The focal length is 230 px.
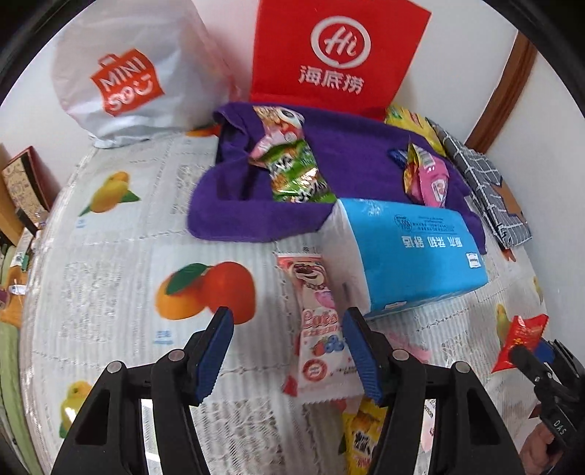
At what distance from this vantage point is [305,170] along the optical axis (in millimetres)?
188

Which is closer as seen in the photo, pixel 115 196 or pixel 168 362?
pixel 168 362

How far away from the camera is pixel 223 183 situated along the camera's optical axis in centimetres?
18.3

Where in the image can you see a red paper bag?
(340, 55)

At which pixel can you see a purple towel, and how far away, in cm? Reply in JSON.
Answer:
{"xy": [351, 164], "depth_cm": 27.4}

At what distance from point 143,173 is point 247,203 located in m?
0.160

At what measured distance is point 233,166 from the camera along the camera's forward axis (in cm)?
19.4

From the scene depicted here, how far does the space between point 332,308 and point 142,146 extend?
318 millimetres

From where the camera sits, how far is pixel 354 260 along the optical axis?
14.4 cm

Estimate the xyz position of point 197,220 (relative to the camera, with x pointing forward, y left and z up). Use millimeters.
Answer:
(175, 76, 28)

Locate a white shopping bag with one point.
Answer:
(124, 80)

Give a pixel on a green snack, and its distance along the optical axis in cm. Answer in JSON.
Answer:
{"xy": [300, 175], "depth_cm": 19.0}

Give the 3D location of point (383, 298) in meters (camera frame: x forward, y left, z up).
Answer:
(0.126, -0.057, -0.027)

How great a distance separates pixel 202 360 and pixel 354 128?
0.364 metres

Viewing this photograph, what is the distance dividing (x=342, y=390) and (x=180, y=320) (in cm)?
12.3

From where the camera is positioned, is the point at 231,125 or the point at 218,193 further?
the point at 231,125

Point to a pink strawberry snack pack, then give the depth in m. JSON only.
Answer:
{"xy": [318, 329], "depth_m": 0.124}

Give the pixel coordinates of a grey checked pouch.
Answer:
[483, 183]

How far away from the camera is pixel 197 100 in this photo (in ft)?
0.746

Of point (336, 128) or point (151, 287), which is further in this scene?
point (336, 128)

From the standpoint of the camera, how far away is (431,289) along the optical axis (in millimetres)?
135

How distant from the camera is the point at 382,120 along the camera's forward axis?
1.026 ft

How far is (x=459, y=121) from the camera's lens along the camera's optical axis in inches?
16.60
